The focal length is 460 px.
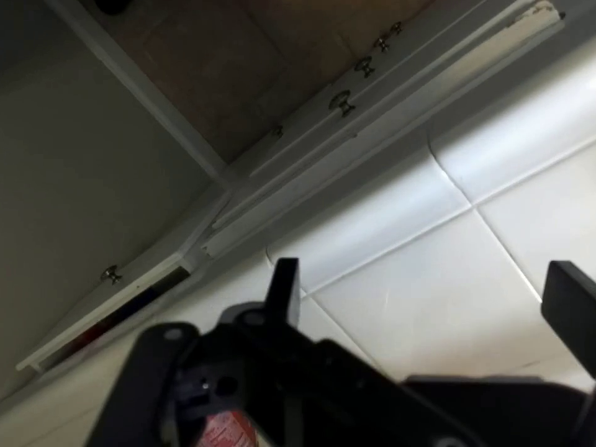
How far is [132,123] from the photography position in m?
1.239

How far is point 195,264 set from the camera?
523mm

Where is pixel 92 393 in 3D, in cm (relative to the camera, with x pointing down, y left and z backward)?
(19.5, 23.3, -54.0)

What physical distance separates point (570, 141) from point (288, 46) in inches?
42.16

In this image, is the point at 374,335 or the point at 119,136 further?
the point at 119,136

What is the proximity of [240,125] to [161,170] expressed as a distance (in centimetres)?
28.9

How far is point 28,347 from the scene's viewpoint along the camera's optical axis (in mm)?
752

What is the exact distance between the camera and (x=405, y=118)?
377 mm

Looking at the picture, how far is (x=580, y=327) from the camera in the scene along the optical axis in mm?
129

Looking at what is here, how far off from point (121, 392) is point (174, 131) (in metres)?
1.357

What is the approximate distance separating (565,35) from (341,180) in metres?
0.183

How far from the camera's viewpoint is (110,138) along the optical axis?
1.143m

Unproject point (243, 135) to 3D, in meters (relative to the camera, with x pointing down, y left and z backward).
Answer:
(-0.266, 0.164, -1.399)

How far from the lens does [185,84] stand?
1.373 metres

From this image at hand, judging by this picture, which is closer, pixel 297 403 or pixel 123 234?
pixel 297 403

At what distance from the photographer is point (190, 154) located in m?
1.380

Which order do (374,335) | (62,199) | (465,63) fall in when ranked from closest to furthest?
(465,63)
(374,335)
(62,199)

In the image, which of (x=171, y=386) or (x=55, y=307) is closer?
(x=171, y=386)

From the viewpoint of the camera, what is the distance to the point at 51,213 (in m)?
0.907

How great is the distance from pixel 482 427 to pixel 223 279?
331mm

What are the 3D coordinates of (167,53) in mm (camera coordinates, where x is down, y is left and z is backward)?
(-487, 370, -1339)

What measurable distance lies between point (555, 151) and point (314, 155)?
0.239 metres

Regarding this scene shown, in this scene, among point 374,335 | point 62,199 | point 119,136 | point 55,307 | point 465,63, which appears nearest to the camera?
point 465,63
